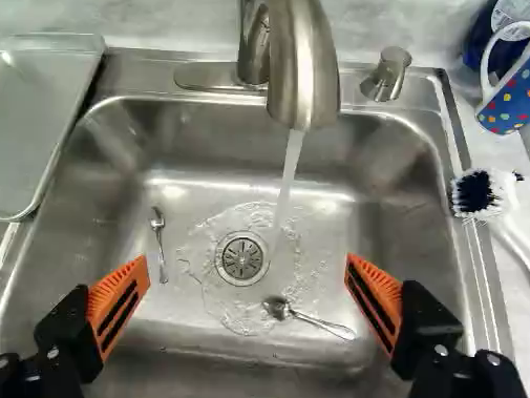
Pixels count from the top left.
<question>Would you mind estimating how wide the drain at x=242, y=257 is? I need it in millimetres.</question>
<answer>102 millimetres</answer>
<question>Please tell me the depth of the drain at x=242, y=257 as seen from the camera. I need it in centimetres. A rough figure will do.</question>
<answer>52 centimetres</answer>
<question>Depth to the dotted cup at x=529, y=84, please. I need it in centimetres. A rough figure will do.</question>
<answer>29 centimetres</answer>
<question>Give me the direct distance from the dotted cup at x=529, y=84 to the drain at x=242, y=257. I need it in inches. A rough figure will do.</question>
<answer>19 inches</answer>
